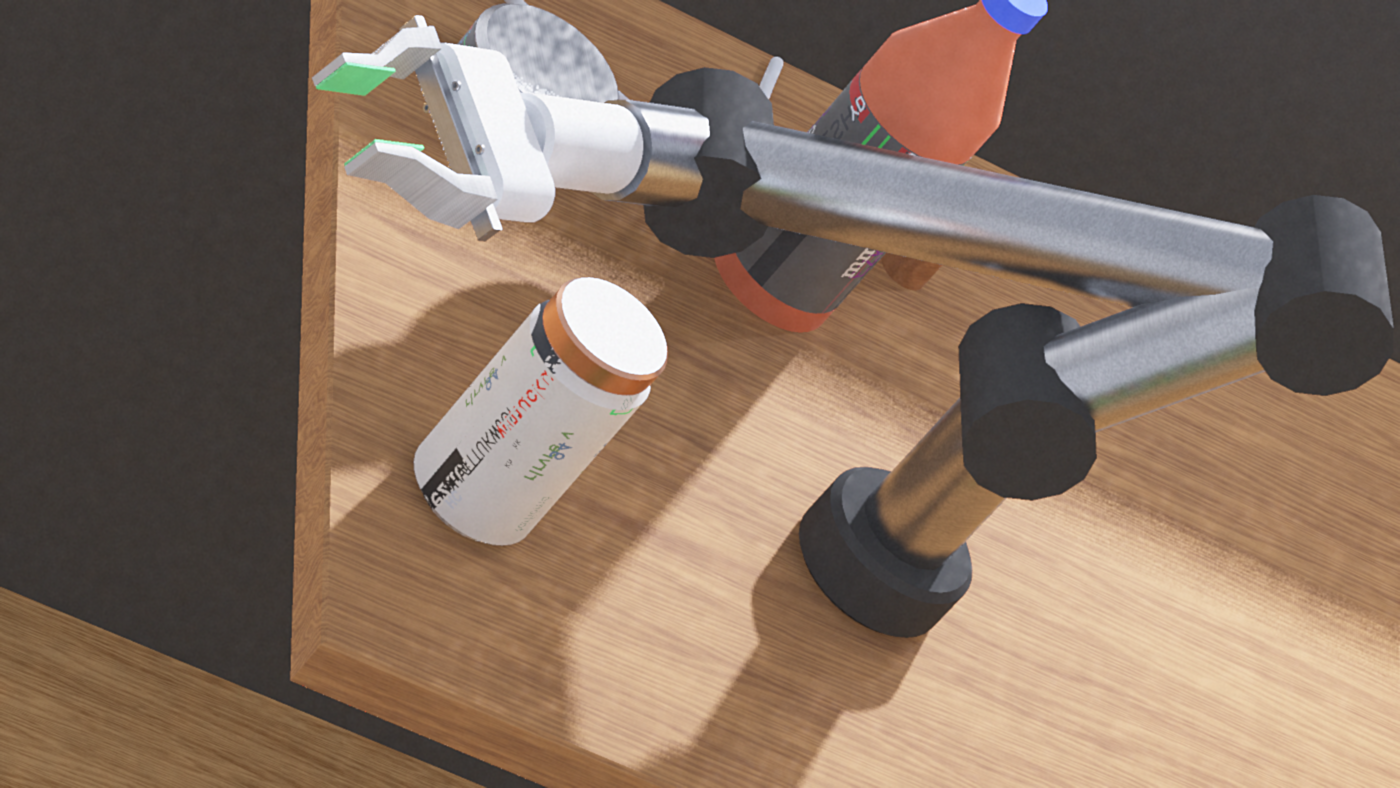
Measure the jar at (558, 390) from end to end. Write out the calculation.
Physical size ≈ 13.4 cm
Edge pixels: (445, 523), (636, 300)
Size in pixels = √((636 - 445)² + (523 - 300)²) = 294 px
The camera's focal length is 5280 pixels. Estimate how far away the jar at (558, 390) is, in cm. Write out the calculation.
Distance = focal length × physical size / size in pixels = 5280 × 13.4 / 294 = 240.7 cm
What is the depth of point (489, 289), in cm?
253.2
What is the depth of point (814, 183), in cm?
251.6
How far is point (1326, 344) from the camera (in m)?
2.412
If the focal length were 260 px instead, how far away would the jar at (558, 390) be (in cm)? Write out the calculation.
Distance = focal length × physical size / size in pixels = 260 × 13.4 / 294 = 11.9 cm
